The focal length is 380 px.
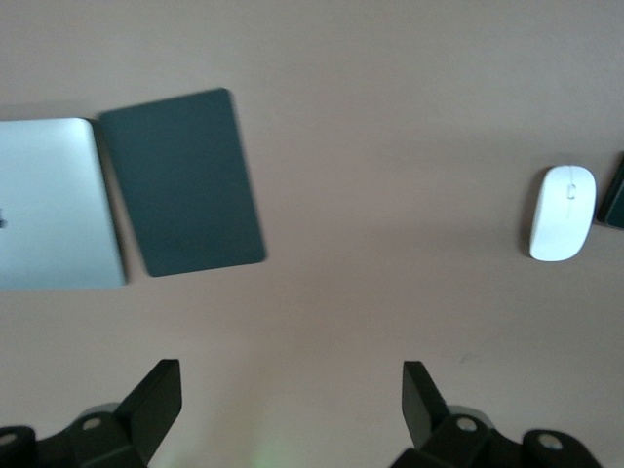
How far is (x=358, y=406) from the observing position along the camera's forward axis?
53.7cm

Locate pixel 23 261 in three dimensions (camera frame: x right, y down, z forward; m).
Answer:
(-0.376, 0.030, 0.484)

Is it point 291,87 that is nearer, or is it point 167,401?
point 167,401

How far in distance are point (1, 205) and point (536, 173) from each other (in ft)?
2.09

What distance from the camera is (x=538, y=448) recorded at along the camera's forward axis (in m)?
0.09

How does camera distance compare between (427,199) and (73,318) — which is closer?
(427,199)

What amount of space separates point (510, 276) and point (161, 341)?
46.8 cm

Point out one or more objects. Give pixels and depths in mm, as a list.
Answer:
- mouse (563, 213): 415 mm

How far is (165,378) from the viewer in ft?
0.44

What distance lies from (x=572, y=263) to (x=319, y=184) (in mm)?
325

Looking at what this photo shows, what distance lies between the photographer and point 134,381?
54.2cm

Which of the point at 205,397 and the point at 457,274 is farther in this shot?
the point at 205,397

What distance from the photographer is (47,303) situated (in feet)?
1.67

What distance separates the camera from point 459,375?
1.689ft

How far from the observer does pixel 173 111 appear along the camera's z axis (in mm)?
423

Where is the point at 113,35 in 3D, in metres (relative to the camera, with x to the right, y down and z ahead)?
(-0.217, -0.218, 0.402)

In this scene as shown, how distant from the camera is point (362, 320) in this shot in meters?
0.49

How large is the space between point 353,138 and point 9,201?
1.386ft
